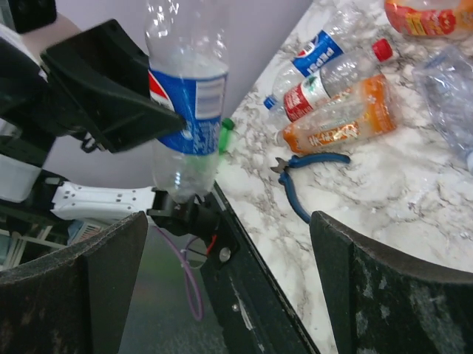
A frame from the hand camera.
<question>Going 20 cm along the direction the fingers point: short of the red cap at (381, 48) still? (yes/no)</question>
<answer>yes</answer>
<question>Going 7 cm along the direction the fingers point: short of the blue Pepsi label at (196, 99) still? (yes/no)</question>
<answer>yes</answer>
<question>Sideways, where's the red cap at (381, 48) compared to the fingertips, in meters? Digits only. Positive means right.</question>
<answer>+0.22</answer>
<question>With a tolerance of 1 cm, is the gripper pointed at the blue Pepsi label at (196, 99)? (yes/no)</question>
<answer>no</answer>
